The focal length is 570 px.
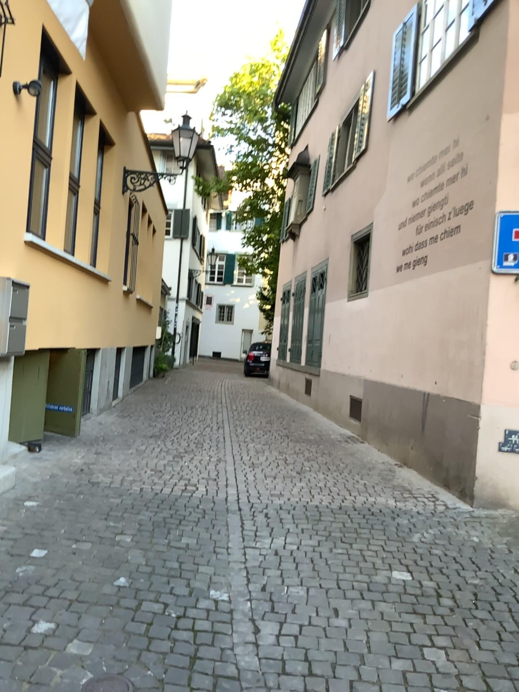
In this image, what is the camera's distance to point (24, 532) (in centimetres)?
358

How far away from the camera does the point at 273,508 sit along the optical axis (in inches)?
181

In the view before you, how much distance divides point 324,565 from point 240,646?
43.2 inches

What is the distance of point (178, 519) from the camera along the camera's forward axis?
4.16 metres

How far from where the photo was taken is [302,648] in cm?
263

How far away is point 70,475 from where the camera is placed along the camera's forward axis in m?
4.97

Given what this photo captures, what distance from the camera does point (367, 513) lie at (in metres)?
4.62

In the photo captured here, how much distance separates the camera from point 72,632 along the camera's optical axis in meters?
2.49

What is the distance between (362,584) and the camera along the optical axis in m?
3.32

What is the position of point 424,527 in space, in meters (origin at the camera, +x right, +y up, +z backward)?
(1.28, -1.45, -4.42)

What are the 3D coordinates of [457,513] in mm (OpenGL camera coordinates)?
(1655, -1462, -4793)

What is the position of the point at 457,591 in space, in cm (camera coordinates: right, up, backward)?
(114, -145, -329)

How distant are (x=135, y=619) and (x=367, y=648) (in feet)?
3.59

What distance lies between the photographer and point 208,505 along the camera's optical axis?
4516 millimetres
